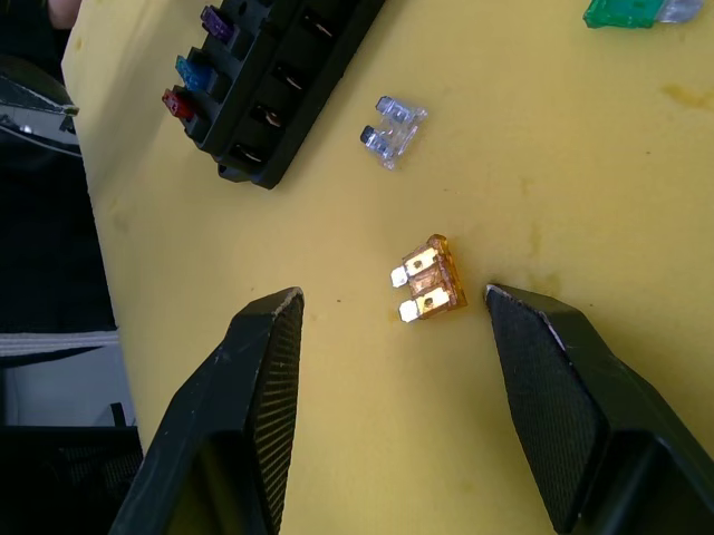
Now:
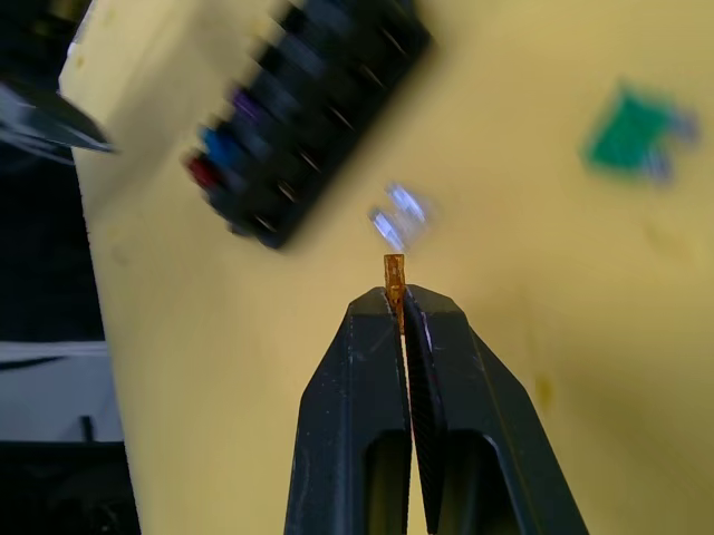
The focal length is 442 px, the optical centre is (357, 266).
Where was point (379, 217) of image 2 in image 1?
[371, 135]
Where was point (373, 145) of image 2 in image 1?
[361, 62]
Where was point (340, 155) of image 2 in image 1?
[327, 77]
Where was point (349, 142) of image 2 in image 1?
[336, 61]
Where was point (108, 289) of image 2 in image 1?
[114, 258]
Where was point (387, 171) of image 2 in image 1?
[377, 85]
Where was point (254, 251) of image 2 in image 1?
[248, 194]
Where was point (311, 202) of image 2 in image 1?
[301, 132]
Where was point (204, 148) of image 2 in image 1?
[185, 82]
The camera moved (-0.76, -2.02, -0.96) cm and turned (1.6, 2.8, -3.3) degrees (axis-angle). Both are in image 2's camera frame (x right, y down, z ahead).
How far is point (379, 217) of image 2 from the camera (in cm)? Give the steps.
In image 1: (371, 135)
Lens distortion: small
Corrected for the turn = (371, 135) rotated by (-1.6, -2.8, 3.3) degrees = (356, 149)
Shift in y = 149 - 217 = -68 px
Pixels from centre = 149 - 266 = -117 px
Depth = (focal length * move down - pixels from centre * move ahead) / shift = (442 * (-2.02) - (-117) * (-0.96)) / (-68) = (-892.84 - 112.32) / (-68) = -1005.16 / (-68) = 14.8 cm
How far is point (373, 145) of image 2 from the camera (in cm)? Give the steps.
In image 1: (361, 62)
Lens distortion: small
Corrected for the turn = (361, 62) rotated by (-1.6, -2.8, 3.3) degrees = (351, 77)
Shift in y = 77 - 145 = -68 px
Pixels from centre = 77 - 266 = -189 px
Depth = (focal length * move down - pixels from centre * move ahead) / shift = (442 * (-2.02) - (-189) * (-0.96)) / (-68) = (-892.84 - 181.44) / (-68) = -1074.28 / (-68) = 15.8 cm
